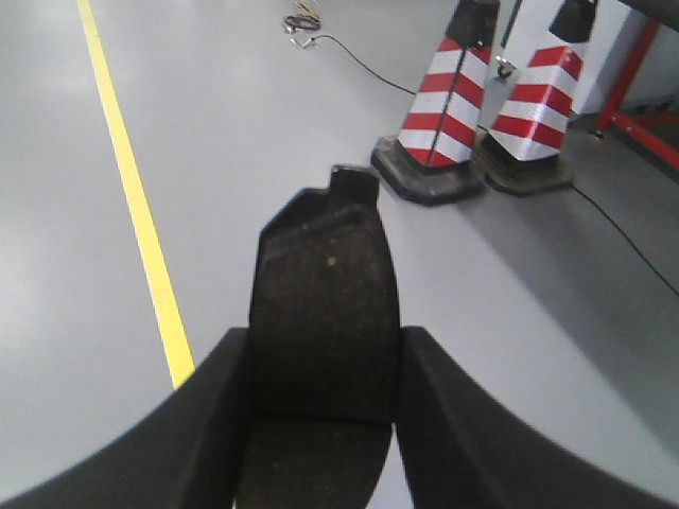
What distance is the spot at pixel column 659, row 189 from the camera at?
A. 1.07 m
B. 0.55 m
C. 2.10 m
C

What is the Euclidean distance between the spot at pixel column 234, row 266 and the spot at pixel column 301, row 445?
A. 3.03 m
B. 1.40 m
B

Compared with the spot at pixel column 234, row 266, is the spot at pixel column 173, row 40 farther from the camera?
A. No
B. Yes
B

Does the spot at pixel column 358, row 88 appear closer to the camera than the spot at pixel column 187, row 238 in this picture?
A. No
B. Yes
A

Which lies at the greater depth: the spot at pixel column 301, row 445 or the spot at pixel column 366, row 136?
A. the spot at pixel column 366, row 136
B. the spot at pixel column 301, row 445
A

